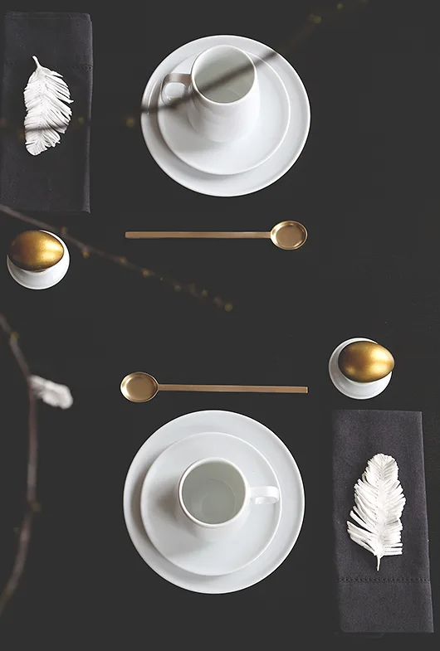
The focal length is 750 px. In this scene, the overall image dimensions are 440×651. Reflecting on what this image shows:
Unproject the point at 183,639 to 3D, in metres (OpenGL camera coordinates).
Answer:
(-0.05, -0.38, -0.91)

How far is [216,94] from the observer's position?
1.03 meters

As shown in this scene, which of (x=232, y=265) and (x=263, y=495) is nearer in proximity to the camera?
(x=263, y=495)

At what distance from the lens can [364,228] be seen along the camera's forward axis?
3.39ft

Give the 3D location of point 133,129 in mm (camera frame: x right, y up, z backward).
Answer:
(-123, 277, -1055)

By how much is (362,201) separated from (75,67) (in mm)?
444

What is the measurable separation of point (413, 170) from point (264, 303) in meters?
0.29

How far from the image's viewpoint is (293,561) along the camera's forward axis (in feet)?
3.05

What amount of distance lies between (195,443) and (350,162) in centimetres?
45

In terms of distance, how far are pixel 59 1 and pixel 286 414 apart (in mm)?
693

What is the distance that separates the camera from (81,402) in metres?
0.97

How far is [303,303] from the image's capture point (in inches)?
39.8

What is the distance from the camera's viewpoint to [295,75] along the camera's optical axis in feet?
3.41

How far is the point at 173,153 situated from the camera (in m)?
1.00

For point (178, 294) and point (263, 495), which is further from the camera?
point (178, 294)

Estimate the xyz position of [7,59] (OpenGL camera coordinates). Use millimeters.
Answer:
(-300, 375, -1051)

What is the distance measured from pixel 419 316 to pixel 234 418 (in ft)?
0.95

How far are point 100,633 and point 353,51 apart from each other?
2.87ft

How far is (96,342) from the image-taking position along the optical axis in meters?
1.00

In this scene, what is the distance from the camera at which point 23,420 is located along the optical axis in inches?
38.2
